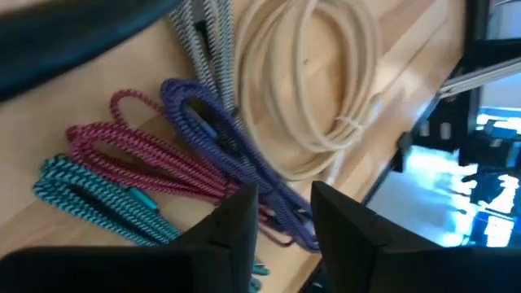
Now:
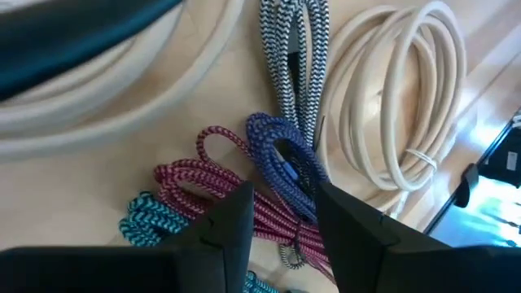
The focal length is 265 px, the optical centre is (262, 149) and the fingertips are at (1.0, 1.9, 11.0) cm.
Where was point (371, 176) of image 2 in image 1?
[301, 142]
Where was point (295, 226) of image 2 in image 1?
[224, 186]
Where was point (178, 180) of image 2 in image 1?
[93, 141]
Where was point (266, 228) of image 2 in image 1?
[194, 188]
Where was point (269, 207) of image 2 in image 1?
[195, 168]
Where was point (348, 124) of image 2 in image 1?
[270, 95]
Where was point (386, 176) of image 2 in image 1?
[313, 140]
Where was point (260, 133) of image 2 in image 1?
[176, 98]
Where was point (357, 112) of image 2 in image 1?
[276, 85]
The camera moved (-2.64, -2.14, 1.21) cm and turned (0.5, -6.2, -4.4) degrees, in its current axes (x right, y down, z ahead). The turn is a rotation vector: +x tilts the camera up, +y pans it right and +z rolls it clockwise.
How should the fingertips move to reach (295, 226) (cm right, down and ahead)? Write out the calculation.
In image 1: (224, 186)
Lens distortion: small
Corrected for the turn = (224, 186) rotated by (-0.5, 6.2, 4.4) degrees = (250, 186)
Disparity in x = 250 - 295 = -45 px
Pixels from centre = 250 - 262 = -12 px
Depth = (focal length · move right - pixels from centre · move ahead) / disparity = (265 · (-2.64) - (-12) · 1.21) / (-45) = (-699.6 - (-14.52)) / (-45) = -685.08 / (-45) = 15.2 cm
Right of the camera = (x - centre x) · depth / focal length = (295 - 262) · 15.2 / 265 = 1.9 cm
Down from the camera = (y - centre y) · depth / focal length = (226 - 149) · 15.2 / 265 = 4.4 cm
From the fingertips = (right, down, depth) - fingertips = (1.9, 4.4, 15.2) - (1.0, 1.9, 11.0) = (0.9, 2.5, 4.2) cm
Between the fingers? no
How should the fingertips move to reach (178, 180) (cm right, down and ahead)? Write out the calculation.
In image 1: (93, 141)
Lens distortion: small
Corrected for the turn = (93, 141) rotated by (-0.5, 6.2, 4.4) degrees = (132, 133)
Disparity in y = 133 - 180 = -47 px
Pixels from centre = 133 - 149 = -16 px
Depth = (focal length · move down - pixels from centre · move ahead) / disparity = (265 · (-2.14) - (-16) · 1.21) / (-47) = (-567.1 - (-19.36)) / (-47) = -547.74 / (-47) = 11.7 cm
Right of the camera = (x - centre x) · depth / focal length = (178 - 262) · 11.7 / 265 = -3.7 cm
Down from the camera = (y - centre y) · depth / focal length = (180 - 149) · 11.7 / 265 = 1.4 cm
From the fingertips = (right, down, depth) - fingertips = (-3.7, 1.4, 11.7) - (1.0, 1.9, 11.0) = (-4.7, -0.5, 0.7) cm
Between the fingers? maybe
